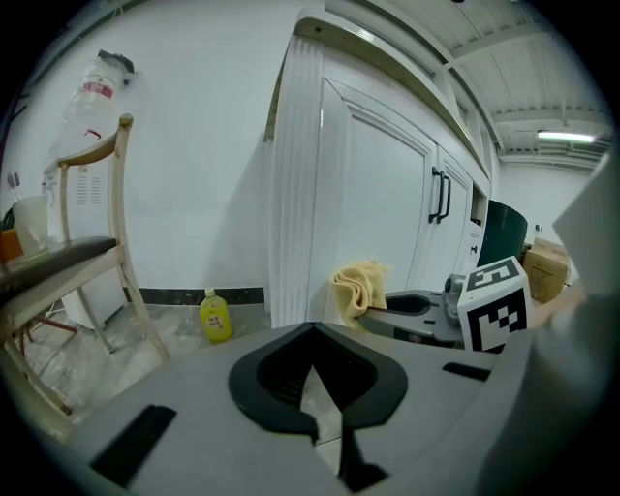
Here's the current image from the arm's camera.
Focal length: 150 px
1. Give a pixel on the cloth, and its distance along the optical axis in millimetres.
x=356, y=286, 168 millimetres
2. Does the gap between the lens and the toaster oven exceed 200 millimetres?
I'd need a view that shows the toaster oven, and this one doesn't.
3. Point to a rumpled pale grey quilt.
There isn't a rumpled pale grey quilt in this view.
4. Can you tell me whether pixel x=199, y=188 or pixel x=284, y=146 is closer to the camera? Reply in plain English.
Weighing pixel x=199, y=188 against pixel x=284, y=146 for camera distance, the nearer is pixel x=284, y=146.
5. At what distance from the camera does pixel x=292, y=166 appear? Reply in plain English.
Along the camera's viewing axis, pixel x=292, y=166 is 156 millimetres out.
